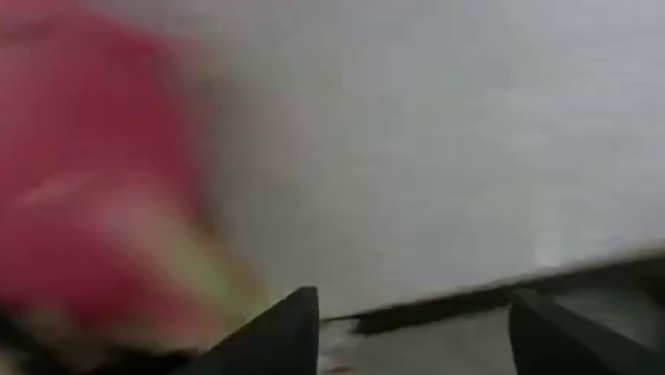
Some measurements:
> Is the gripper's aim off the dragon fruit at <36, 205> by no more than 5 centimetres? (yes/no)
no
